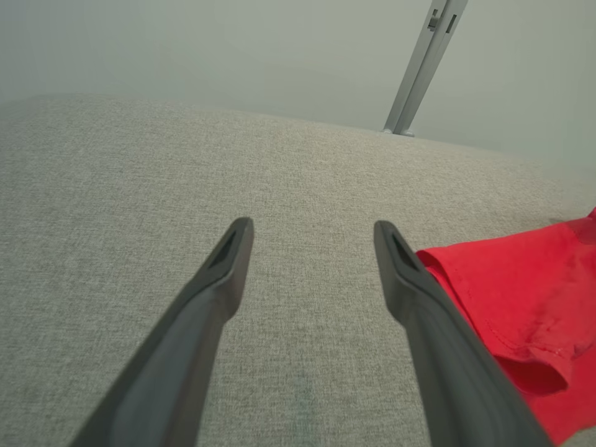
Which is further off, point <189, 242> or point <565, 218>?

Point <565, 218>.

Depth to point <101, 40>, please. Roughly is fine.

457mm.

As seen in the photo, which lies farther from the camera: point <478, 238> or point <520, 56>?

Point <520, 56>.

